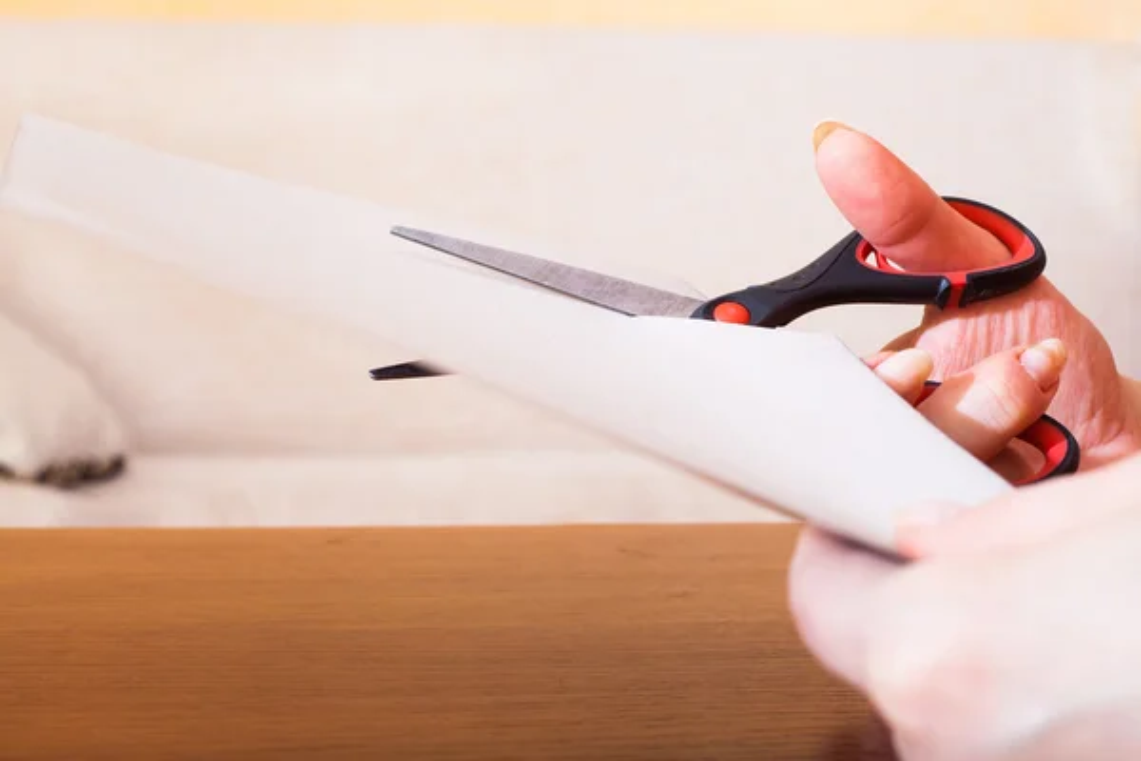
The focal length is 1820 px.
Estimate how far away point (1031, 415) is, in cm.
50.1
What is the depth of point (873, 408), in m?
0.42
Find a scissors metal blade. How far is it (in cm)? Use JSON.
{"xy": [563, 276], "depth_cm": 52.8}
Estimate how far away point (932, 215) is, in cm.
61.6
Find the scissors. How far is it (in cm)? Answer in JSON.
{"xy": [793, 295], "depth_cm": 57.4}
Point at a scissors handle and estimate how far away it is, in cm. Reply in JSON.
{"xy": [885, 278], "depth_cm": 58.7}
